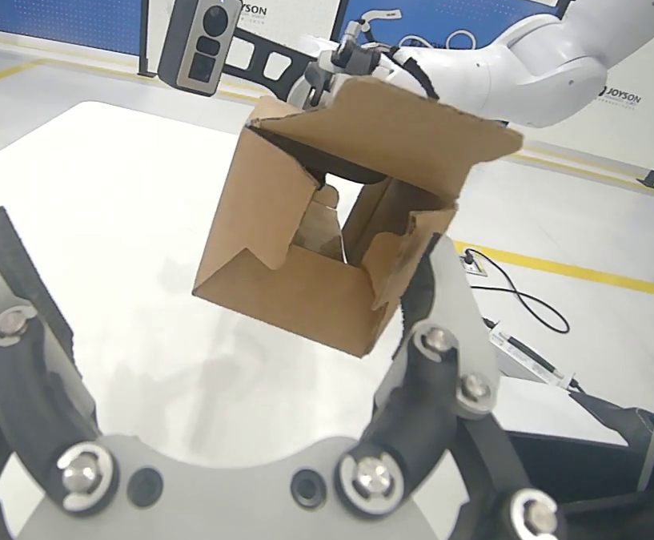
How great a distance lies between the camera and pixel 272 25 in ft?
8.622

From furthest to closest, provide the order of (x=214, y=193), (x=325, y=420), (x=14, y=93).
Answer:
(x=14, y=93) → (x=214, y=193) → (x=325, y=420)

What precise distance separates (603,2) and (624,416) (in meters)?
0.725

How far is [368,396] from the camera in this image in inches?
14.10

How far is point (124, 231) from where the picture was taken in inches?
15.61

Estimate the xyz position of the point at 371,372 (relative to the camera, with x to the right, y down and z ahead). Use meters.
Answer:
(0.039, 0.092, 0.382)

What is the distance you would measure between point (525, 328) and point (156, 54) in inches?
117.15

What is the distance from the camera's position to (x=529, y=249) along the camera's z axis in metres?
2.161

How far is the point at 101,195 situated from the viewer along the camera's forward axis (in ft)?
1.407

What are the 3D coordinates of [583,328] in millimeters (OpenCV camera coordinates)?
(984, 220, 1745)

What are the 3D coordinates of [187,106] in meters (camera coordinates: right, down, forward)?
(-0.954, -1.149, 2.464)

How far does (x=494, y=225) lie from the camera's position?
227.2 centimetres

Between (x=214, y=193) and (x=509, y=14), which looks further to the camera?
(x=509, y=14)

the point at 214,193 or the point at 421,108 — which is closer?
the point at 421,108

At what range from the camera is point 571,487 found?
2.444ft

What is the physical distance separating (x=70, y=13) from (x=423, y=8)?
264.3 centimetres

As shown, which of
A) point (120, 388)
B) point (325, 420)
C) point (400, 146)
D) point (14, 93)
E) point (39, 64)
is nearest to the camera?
point (400, 146)

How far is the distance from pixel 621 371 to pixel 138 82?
323.5 cm

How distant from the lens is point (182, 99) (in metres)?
2.541

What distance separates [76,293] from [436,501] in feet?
1.083

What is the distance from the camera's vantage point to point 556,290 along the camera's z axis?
1920 mm

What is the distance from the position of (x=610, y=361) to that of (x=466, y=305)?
1845 mm

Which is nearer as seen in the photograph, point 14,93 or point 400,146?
point 400,146
